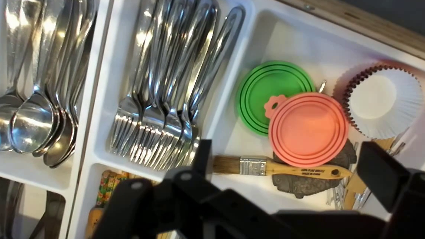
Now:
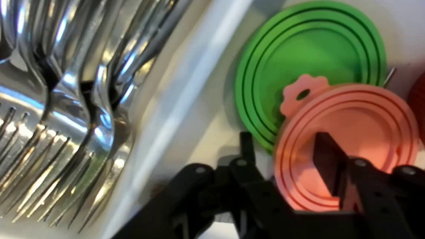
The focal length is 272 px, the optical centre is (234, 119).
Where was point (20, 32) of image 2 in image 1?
[155, 93]
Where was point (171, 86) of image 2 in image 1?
[212, 108]
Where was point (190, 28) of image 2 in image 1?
[218, 81]
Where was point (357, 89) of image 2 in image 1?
[301, 97]
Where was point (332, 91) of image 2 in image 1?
[288, 100]
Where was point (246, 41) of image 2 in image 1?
[244, 83]
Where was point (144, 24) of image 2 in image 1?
[199, 84]
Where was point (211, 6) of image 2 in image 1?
[225, 72]
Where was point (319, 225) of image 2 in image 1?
on the gripper
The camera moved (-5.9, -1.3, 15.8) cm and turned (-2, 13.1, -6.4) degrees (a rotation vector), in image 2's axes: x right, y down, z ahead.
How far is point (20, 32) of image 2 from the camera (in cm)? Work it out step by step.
Match in image 1: (155, 93)
Lens distortion: small
Corrected for the turn = (155, 93) rotated by (2, -13.1, 6.4) degrees = (85, 67)
Parallax in x = 85 − 20 = 65 px
Pixels from centre = 85 − 234 = -149 px
Depth = (focal length × move right − pixels from centre × move ahead) / parallax = (272 × (-5.9) − (-149) × 15.8) / 65 = (-1604.8 − (-2354.2)) / 65 = 749.4 / 65 = 11.5 cm
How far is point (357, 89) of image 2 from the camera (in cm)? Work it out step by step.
Match in image 1: (301, 97)
Lens distortion: small
Corrected for the turn = (301, 97) rotated by (2, -13.1, 6.4) degrees = (240, 92)
Parallax in x = 240 − 357 = -117 px
Pixels from centre = 240 − 234 = 6 px
Depth = (focal length × move right − pixels from centre × move ahead) / parallax = (272 × (-5.9) − 6 × 15.8) / (-117) = (-1604.8 − 94.8) / (-117) = -1699.6 / (-117) = 14.5 cm
